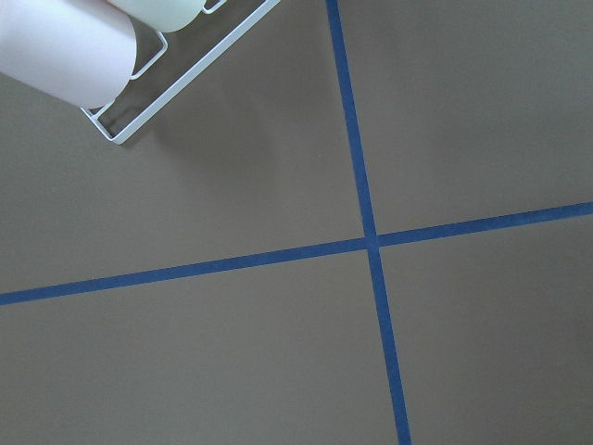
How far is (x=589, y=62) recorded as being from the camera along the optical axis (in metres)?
0.347

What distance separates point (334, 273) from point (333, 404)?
0.352ft

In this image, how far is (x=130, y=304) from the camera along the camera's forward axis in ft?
1.229

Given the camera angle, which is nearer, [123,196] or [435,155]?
[435,155]

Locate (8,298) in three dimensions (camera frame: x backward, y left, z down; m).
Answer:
(-0.387, 0.260, 0.066)

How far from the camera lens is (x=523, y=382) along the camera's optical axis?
1.112ft

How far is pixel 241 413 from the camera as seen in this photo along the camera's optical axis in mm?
361

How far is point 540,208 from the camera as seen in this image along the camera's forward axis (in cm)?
34.5

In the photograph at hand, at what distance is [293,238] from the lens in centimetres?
36.3

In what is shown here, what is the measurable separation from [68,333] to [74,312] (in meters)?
0.019

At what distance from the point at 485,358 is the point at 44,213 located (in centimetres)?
39.7

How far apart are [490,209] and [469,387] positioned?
14.3cm

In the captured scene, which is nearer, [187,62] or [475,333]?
[475,333]

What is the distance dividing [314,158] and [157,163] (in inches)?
5.45

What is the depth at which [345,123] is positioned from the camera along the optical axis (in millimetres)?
364

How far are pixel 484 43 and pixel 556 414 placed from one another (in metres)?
0.304

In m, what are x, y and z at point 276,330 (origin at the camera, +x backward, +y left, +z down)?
(-0.361, 0.017, 0.088)

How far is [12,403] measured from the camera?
0.381 metres

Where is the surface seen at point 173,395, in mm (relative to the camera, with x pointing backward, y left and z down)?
(-367, 105, 145)

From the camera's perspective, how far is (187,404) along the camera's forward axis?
0.366 meters
